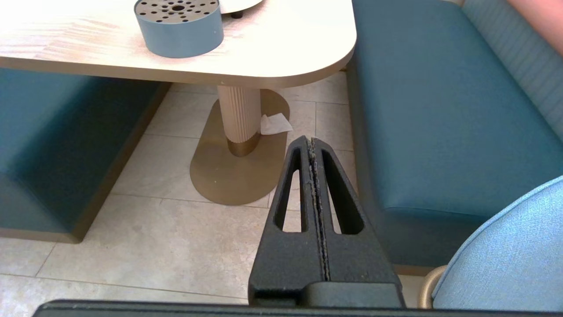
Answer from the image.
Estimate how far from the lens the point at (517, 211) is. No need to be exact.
26 centimetres

